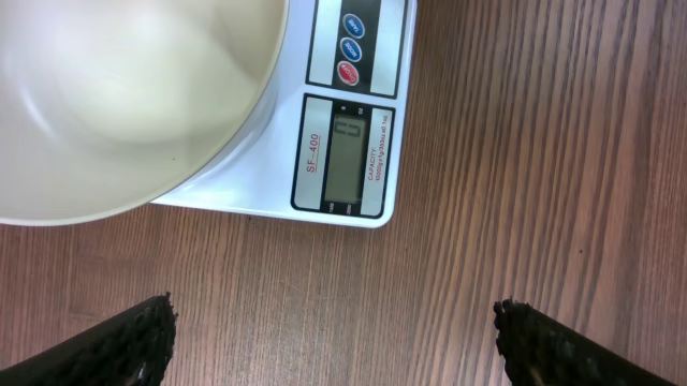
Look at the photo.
The display, length end to end? Answer in a sentence.
Answer:
I'd guess 5.0 cm.
Edge to edge, how wide is the display? Tell me briefly.
Answer:
Around 1.9 cm, I'd say.
need distance the scale near column 304, row 167 to the display near column 349, row 133
Tell me briefly.
Answer:
Roughly 3.3 cm.
